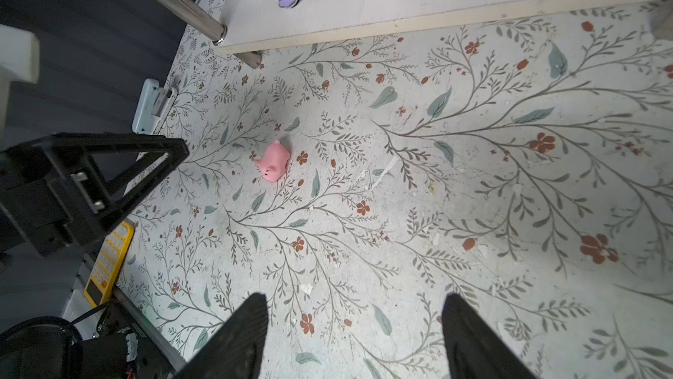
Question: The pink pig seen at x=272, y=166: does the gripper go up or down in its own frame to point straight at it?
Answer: The gripper should go down.

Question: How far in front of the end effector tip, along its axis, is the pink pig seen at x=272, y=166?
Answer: Something like 0.214 m.

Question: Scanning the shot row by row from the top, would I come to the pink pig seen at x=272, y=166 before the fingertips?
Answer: Yes.

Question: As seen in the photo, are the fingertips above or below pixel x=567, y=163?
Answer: The fingertips appear below pixel x=567, y=163 in the photo.

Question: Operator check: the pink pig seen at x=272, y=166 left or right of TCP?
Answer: The answer is left.

